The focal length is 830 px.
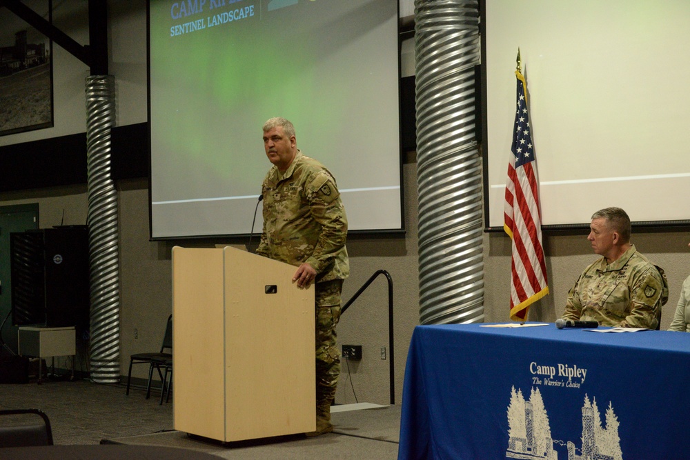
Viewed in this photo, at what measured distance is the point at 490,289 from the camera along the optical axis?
220 inches

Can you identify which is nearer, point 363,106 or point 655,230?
point 655,230

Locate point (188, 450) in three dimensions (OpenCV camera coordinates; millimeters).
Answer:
(-335, 474, 1775)

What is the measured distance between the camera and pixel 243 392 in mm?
4051

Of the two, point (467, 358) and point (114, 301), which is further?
point (114, 301)

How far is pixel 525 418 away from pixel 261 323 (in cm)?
159

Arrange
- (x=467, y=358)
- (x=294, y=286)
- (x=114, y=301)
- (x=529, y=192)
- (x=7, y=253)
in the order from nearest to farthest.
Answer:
(x=467, y=358) → (x=294, y=286) → (x=529, y=192) → (x=114, y=301) → (x=7, y=253)

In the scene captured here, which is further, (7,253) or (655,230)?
(7,253)

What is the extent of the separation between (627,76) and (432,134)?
4.00 ft

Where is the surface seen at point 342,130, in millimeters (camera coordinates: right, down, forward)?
(-18, -752, 6258)

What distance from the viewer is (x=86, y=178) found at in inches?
351

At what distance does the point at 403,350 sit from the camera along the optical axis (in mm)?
6086

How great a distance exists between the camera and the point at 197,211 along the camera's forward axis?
7.50 meters

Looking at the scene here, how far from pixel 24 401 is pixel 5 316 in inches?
130

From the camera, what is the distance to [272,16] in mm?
6832

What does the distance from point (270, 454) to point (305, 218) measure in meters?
1.20

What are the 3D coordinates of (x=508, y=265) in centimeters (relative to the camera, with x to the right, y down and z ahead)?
(109, 23, 549)

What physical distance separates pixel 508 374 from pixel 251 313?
4.88 ft

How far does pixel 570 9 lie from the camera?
4.98m

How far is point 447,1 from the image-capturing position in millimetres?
5234

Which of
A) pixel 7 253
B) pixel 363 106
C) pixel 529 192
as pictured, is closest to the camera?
pixel 529 192

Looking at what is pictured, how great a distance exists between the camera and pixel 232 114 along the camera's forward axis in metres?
7.16

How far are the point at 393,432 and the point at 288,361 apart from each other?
2.67 ft
